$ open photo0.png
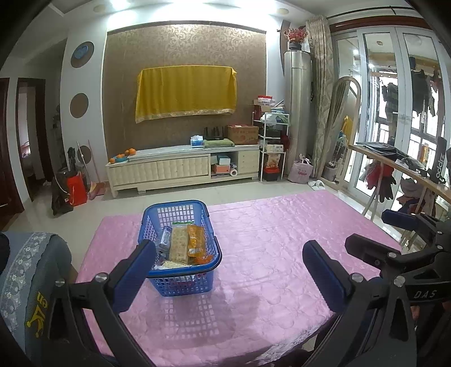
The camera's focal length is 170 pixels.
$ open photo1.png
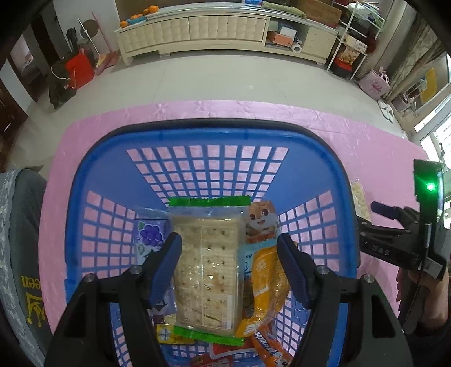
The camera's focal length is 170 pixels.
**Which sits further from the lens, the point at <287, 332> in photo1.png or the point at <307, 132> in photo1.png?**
the point at <287, 332> in photo1.png

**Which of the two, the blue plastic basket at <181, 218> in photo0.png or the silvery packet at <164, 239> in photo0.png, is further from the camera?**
the blue plastic basket

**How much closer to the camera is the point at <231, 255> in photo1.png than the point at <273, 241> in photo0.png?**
40.3 cm

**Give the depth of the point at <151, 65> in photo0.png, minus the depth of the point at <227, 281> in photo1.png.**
130.3 cm

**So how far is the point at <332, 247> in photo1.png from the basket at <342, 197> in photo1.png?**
3.3 cm

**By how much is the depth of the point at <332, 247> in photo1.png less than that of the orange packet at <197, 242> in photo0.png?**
33.8 cm

